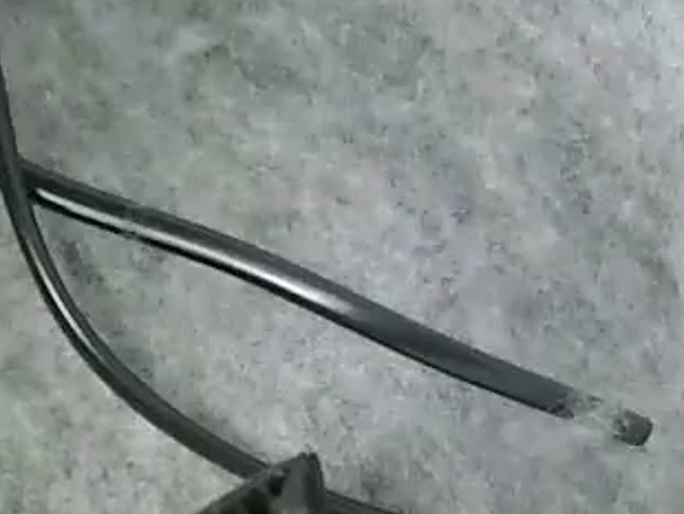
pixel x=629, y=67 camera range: 19.5 cm
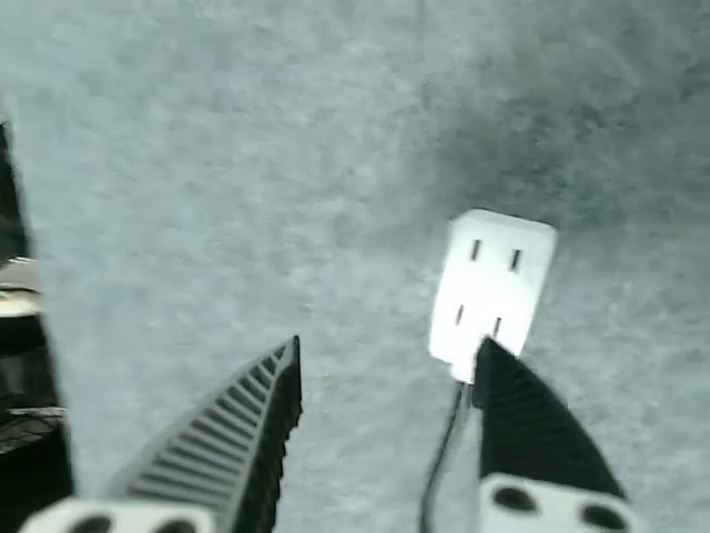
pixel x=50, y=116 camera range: 21.5 cm
